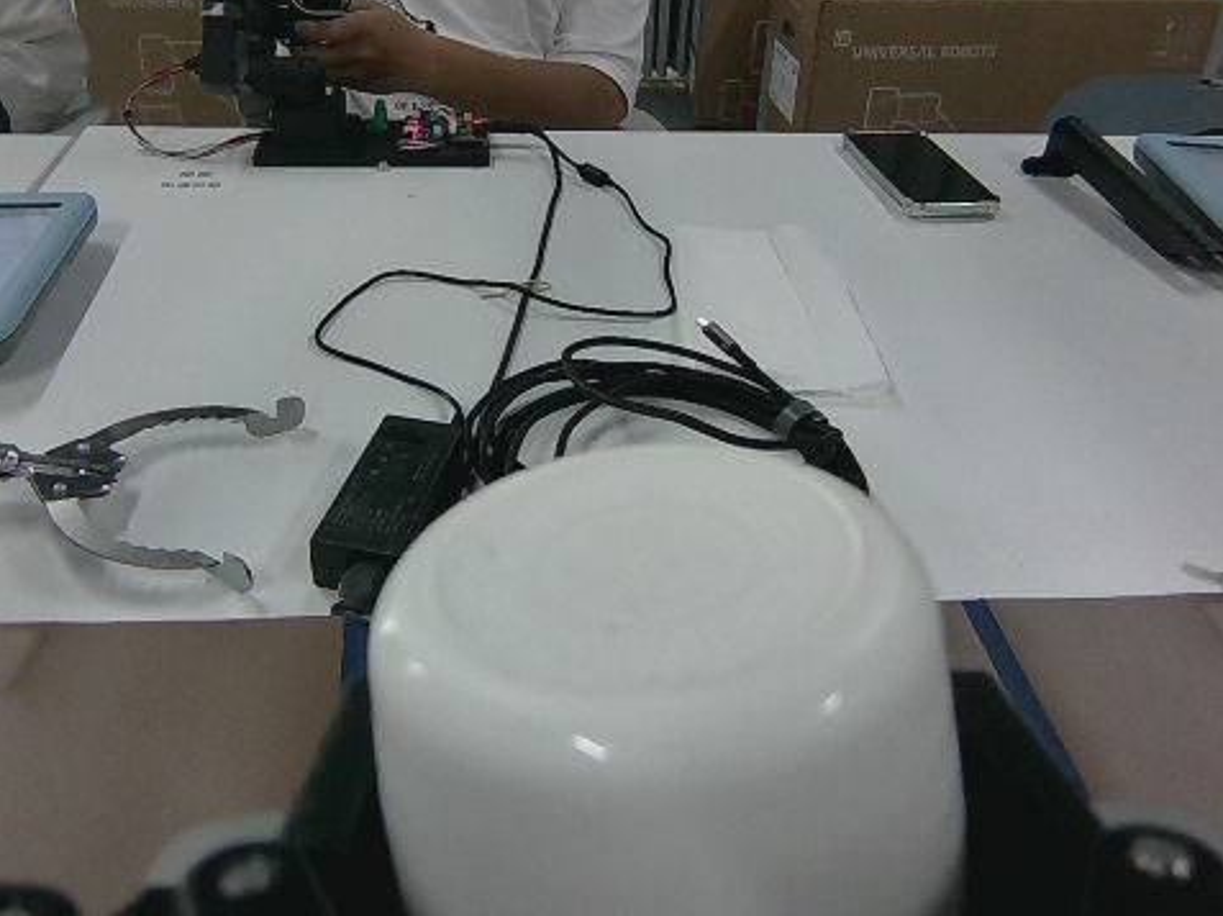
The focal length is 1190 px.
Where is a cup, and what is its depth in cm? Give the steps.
Pixel: (660, 660)
Edge pixels: (373, 679), (947, 679)
Apparent size = 947 - 373 = 574 px
True size ≈ 5.5 cm
Depth = focal length × true size / apparent size = 1190 × 5.5 / 574 = 11.4 cm
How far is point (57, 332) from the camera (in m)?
0.756
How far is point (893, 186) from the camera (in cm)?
98.2
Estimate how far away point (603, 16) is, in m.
1.366
